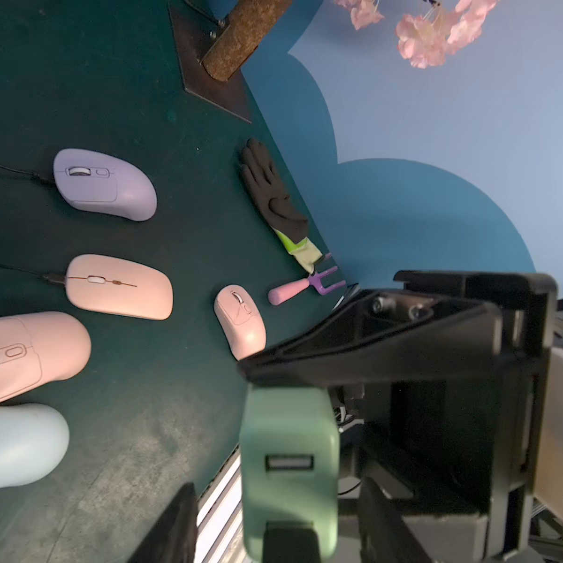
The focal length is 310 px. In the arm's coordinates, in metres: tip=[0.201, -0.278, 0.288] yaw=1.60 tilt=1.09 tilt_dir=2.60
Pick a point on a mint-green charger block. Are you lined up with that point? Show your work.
Mint-green charger block: at (289, 439)
Spot straight below the gripper: (278, 483)
Gap right in the picture ≈ -0.010 m (as if seen from straight overhead; perspective puts the point's pixel right of the landing spot)
Gap up in the picture ≈ 0.012 m
Picture right, in the arm's axes = (cos(yaw), sin(yaw)) = (cos(1.60), sin(1.60)) = (-0.029, 1.000)
Picture up, in the arm's axes = (-sin(yaw), cos(yaw)) = (-1.000, -0.029)
Move = gap right × picture right + gap up × picture up = -0.010 × (-0.029, 1.000) + 0.012 × (-1.000, -0.029) = (-0.012, -0.010) m
Target = tip + move = (0.201, -0.278) + (-0.012, -0.010) = (0.189, -0.288) m
Length of the move = √((-0.012)² + (-0.010)²) = 0.016 m
Lined up (within 0.02 m)? 0.016 < 0.02, so yes
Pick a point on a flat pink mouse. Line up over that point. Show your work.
Flat pink mouse: at (121, 287)
Spot straight below the gripper: (278, 483)
Gap right in the picture ≈ 0.024 m (as if seen from straight overhead; perspective puts the point's pixel left of the landing spot)
Gap up in the picture ≈ 0.147 m
Picture right, in the arm's axes = (cos(yaw), sin(yaw)) = (cos(1.60), sin(1.60)) = (-0.029, 1.000)
Picture up, in the arm's axes = (-sin(yaw), cos(yaw)) = (-1.000, -0.029)
Move = gap right × picture right + gap up × picture up = 0.024 × (-0.029, 1.000) + 0.147 × (-1.000, -0.029) = (-0.148, 0.020) m
Target = tip + move = (0.201, -0.278) + (-0.148, 0.020) = (0.053, -0.258) m
Length of the move = √((-0.148)² + 0.020²) = 0.149 m
Lined up before the move (within 0.02 m)? 0.149 ≥ 0.02, so no
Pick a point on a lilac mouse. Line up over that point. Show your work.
Lilac mouse: at (106, 186)
Spot straight below the gripper: (278, 483)
Gap right in the picture ≈ -0.011 m
Gap up in the picture ≈ 0.242 m
Picture right, in the arm's axes = (cos(yaw), sin(yaw)) = (cos(1.60), sin(1.60)) = (-0.029, 1.000)
Picture up, in the arm's axes = (-sin(yaw), cos(yaw)) = (-1.000, -0.029)
Move = gap right × picture right + gap up × picture up = -0.011 × (-0.029, 1.000) + 0.242 × (-1.000, -0.029) = (-0.242, -0.018) m
Target = tip + move = (0.201, -0.278) + (-0.242, -0.018) = (-0.041, -0.296) m
Length of the move = √((-0.242)² + (-0.018)²) = 0.243 m
Lined up before the move (within 0.02 m)? 0.243 ≥ 0.02, so no
